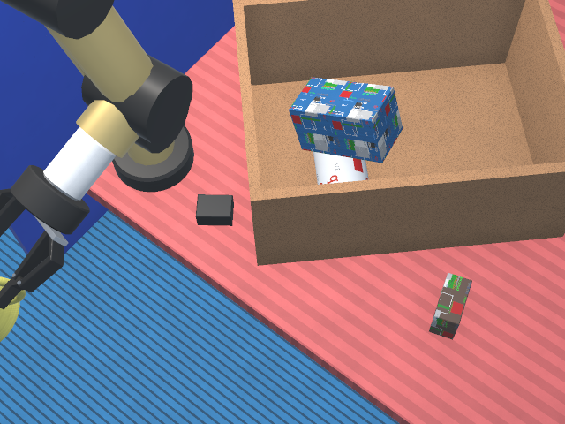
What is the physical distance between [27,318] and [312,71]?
100.7 centimetres

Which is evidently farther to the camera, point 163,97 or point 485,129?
point 485,129

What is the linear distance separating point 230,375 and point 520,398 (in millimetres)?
909

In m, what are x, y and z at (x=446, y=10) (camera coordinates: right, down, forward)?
(0.218, -0.269, 1.137)

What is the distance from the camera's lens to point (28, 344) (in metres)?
1.87

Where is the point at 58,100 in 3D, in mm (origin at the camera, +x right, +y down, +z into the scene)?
(-427, -213, 1631)

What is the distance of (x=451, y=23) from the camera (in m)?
1.16

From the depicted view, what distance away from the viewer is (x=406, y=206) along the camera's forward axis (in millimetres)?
1000

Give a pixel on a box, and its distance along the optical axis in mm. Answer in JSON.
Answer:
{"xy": [347, 118], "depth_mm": 1018}

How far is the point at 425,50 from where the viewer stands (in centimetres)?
120.7

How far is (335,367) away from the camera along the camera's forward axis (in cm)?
103.6

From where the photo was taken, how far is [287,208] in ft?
3.20

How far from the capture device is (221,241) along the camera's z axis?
3.679ft

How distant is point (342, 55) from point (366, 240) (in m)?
0.29

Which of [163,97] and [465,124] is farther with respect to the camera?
[465,124]

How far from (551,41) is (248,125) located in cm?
39.1

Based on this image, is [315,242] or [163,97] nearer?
[163,97]

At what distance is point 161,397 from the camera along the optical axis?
1.80 metres
